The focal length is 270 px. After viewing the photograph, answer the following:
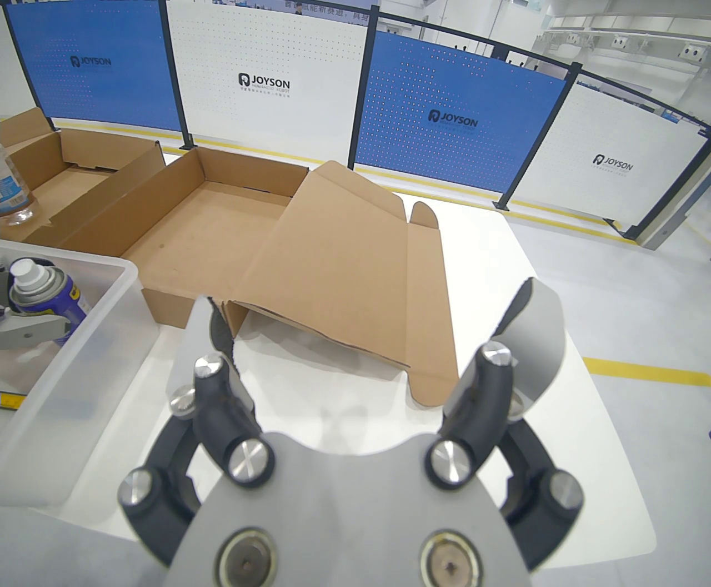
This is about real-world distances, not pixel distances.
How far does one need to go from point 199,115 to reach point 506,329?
2.918 metres

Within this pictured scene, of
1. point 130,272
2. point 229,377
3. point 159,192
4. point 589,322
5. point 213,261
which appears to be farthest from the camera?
point 589,322

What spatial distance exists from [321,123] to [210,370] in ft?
8.158

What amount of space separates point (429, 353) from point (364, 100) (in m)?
2.255

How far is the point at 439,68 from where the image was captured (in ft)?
5.926

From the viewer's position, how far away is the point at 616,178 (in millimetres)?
2112

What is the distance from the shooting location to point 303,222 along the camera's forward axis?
1.208 feet

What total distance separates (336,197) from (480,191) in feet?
7.963

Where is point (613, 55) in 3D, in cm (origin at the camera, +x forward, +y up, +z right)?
(182.3, 176.7, 200.8)

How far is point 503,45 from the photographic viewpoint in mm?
1735

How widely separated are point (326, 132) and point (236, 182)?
6.626ft

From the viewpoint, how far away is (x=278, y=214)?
1.532 ft

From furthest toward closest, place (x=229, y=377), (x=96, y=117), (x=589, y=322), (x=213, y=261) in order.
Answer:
(x=96, y=117)
(x=589, y=322)
(x=213, y=261)
(x=229, y=377)

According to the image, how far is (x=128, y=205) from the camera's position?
353 mm

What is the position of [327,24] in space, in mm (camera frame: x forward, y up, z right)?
(1710, 1749, -190)

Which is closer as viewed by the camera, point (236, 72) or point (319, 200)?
point (319, 200)

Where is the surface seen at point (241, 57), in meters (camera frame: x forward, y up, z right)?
(1.870, 1.664, -0.840)

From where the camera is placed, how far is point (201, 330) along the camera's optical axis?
9.5cm

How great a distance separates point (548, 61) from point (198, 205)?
250.5cm

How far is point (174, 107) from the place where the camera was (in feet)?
7.063

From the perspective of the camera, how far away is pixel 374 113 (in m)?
2.072

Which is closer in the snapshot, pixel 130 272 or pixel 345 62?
pixel 130 272
